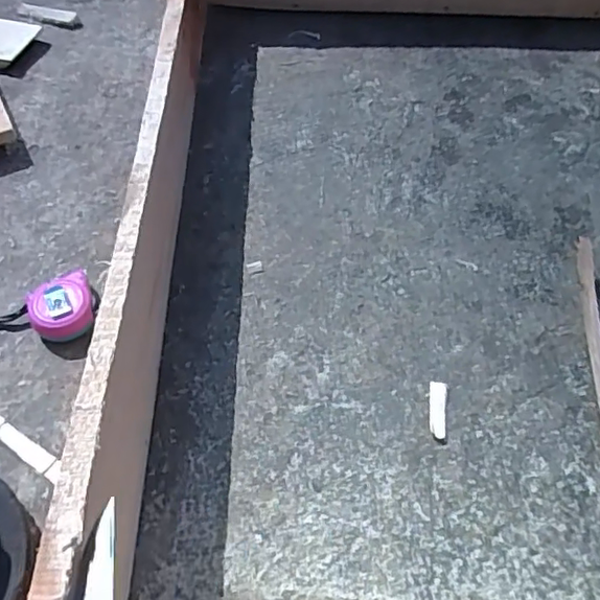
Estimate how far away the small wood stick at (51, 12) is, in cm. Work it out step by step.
Opposite edges: (17, 10), (78, 20)
Real size ~ 9.5 cm
Apparent size = sqrt((78 - 17)**2 + (20 - 10)**2) = 62 px
Focal length ~ 590 px
Depth = focal length * real size / apparent size = 590 * 9.5 / 62 = 90.4 cm
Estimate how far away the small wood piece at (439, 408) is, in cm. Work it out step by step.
Opposite edges: (438, 382), (438, 441)
Real size ~ 5.3 cm
Apparent size = 441 - 382 = 59 px
Depth = focal length * real size / apparent size = 590 * 5.3 / 59 = 53.0 cm
